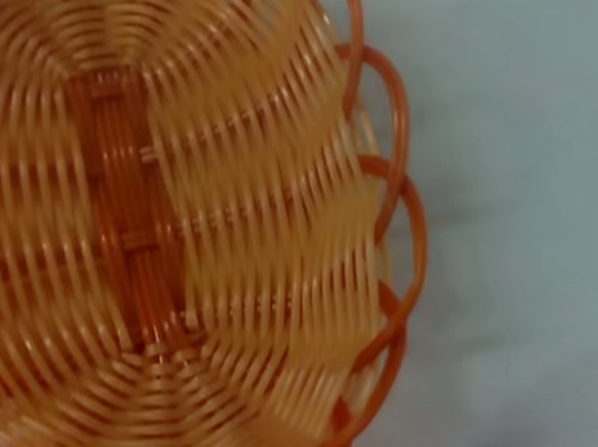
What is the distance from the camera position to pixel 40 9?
23.6cm

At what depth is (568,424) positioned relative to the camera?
0.21 meters

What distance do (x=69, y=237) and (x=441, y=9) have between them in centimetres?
11.5

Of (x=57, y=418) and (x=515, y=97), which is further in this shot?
(x=515, y=97)

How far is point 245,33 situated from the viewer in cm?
23.2

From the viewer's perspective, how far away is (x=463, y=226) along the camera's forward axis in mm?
227

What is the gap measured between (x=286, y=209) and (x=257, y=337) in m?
0.03

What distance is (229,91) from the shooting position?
0.23 m

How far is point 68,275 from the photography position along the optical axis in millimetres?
216

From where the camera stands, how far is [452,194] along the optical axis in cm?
23.1

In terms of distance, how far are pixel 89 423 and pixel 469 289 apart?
91 millimetres

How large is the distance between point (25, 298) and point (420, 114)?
0.11 metres

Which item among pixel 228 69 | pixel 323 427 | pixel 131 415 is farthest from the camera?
pixel 228 69

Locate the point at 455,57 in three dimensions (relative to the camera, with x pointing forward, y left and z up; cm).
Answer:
(24.7, -4.2, 4.4)

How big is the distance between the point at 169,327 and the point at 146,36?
7.5 centimetres

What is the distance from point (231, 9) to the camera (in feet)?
0.77

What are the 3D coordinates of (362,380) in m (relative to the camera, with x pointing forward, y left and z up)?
(0.181, -0.012, -0.031)

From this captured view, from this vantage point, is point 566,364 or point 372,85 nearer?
point 566,364

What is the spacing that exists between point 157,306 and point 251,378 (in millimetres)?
28

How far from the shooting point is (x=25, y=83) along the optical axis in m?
0.23

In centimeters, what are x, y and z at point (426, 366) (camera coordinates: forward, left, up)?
(21.4, -3.0, -3.3)

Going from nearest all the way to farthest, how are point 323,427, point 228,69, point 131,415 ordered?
point 323,427 → point 131,415 → point 228,69

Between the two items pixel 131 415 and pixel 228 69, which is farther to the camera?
pixel 228 69
